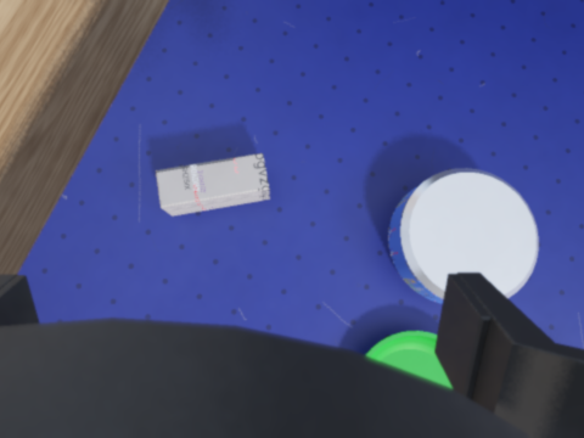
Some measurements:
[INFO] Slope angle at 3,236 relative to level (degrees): 90
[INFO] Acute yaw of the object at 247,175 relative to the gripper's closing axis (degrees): 10
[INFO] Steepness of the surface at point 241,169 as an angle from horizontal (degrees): 0
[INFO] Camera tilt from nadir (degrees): 10
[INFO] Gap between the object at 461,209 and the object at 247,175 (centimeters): 8
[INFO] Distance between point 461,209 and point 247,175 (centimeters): 13
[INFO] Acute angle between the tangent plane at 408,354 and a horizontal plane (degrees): 2
